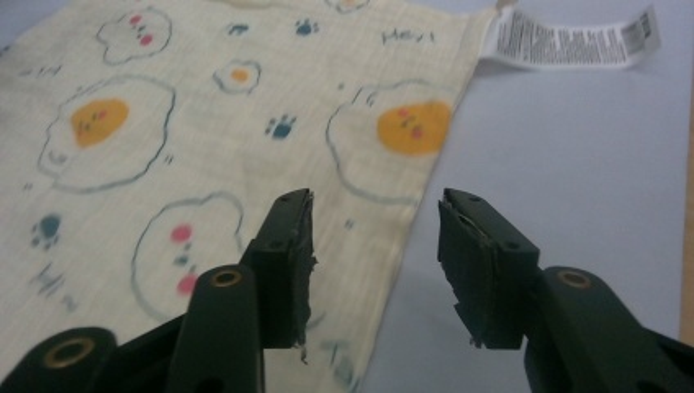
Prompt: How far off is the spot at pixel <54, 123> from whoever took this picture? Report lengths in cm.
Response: Around 20.2 cm.

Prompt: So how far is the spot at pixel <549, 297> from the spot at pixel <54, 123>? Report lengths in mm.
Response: Roughly 253 mm in a straight line.

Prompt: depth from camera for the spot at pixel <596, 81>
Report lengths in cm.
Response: About 18.2 cm from the camera.

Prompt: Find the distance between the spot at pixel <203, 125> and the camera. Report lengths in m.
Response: I'd say 0.190 m.

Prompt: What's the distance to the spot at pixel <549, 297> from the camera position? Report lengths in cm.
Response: The depth is 6.4 cm.

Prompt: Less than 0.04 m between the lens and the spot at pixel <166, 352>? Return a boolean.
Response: false

